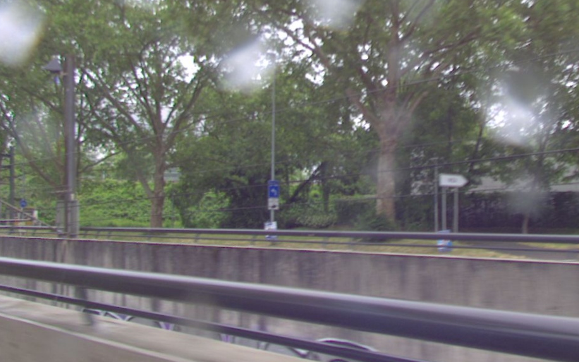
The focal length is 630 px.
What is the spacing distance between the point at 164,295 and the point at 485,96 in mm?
34847

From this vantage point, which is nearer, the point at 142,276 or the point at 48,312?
the point at 142,276

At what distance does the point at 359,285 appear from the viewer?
41.1ft

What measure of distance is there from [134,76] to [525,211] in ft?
107

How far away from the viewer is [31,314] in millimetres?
24344

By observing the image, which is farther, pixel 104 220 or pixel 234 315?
pixel 104 220

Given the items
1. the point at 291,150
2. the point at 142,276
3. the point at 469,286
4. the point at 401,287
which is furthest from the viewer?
the point at 291,150

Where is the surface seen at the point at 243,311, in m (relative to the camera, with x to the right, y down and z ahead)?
(-1.06, 3.04, 15.21)

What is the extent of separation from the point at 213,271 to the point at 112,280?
519cm

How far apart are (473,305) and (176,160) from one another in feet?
139

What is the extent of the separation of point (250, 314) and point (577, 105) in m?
26.5

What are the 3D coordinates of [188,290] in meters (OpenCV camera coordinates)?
(-2.62, 2.82, 16.96)

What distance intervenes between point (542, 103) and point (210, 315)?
1107 inches

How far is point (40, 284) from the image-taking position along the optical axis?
78.4 ft

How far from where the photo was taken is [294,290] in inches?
549

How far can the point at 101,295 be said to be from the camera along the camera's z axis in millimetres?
20518

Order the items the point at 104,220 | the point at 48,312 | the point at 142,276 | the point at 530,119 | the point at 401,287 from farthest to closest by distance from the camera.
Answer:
1. the point at 104,220
2. the point at 530,119
3. the point at 48,312
4. the point at 142,276
5. the point at 401,287

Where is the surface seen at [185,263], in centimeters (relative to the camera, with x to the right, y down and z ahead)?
(-271, 215, 1706)

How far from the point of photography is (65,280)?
73.4 ft

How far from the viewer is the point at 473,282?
10.6 m

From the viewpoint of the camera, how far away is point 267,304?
1463 cm

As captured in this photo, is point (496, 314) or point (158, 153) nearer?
point (496, 314)

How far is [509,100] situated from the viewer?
1541 inches
